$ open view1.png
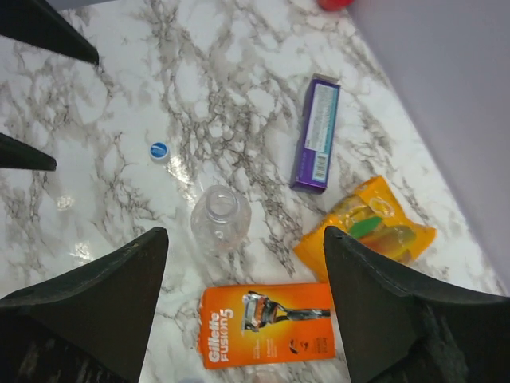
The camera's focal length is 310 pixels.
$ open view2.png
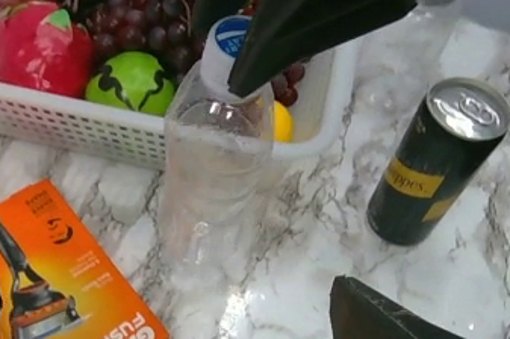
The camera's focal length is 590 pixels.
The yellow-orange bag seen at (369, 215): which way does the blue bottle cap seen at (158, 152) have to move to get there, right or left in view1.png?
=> Right.
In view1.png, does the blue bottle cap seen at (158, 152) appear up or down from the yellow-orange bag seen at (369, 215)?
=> Up.
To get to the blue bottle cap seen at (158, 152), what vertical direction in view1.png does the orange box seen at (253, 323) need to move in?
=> Up.
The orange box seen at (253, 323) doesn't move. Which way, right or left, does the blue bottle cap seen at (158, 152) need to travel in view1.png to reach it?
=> Right.
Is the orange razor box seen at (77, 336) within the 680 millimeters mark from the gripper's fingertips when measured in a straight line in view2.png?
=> Yes.
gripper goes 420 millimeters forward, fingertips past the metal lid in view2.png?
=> Yes.
